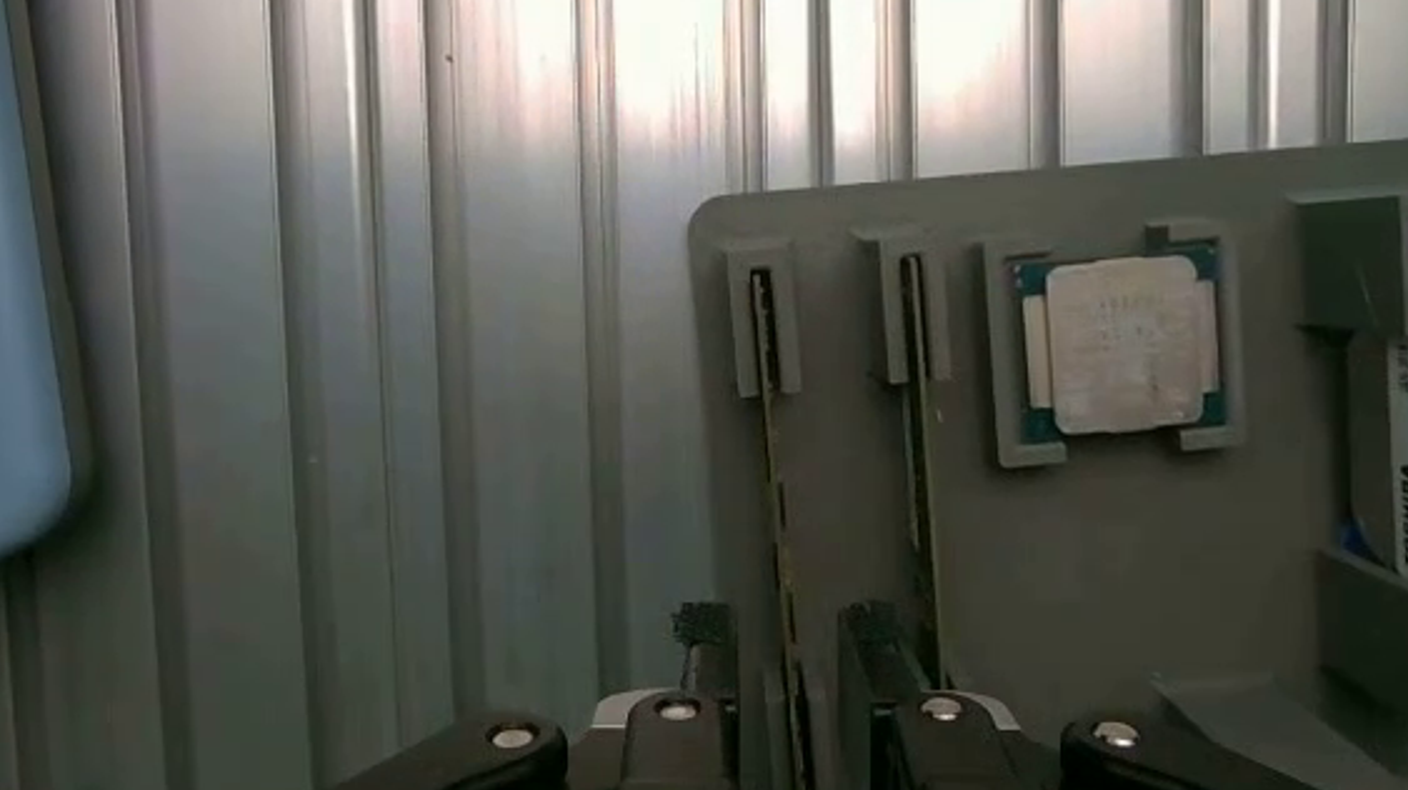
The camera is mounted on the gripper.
Query: Is the square silver processor chip narrow enough relative to a 2 cm gripper opening?
Result: Nope.
Query: Which way sideways should the square silver processor chip move so that it sits halfway across the photo horizontally?
Result: Left.
Query: To drag the square silver processor chip across to the grey plastic holder tray at column 1109, row 563, does it go up or down in the image?
Result: Down.
